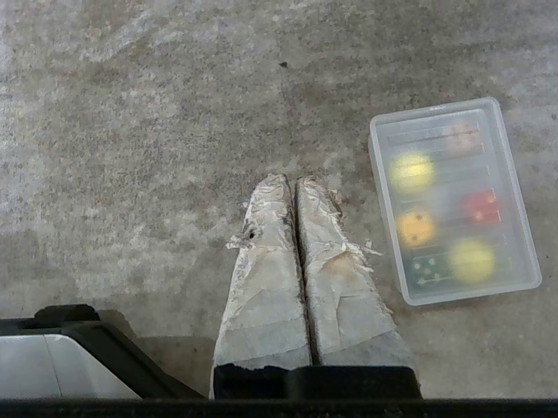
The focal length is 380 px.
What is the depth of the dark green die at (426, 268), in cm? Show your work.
True size ≈ 5.1 cm
Edge pixels: (412, 271), (447, 265)
Size in pixels = √((447 - 412)² + (271 - 265)²) = 36 px
Distance from the camera = focal length · true size / size in pixels = 380 · 5.1 / 36 = 53.8 cm
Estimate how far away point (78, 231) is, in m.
0.637
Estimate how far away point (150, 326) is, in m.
0.607
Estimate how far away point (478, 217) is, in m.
0.533
